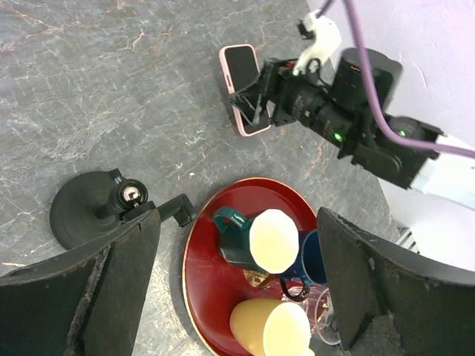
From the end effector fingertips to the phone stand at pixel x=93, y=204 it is 11.1 inches.
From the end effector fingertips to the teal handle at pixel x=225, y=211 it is 9.0 inches.
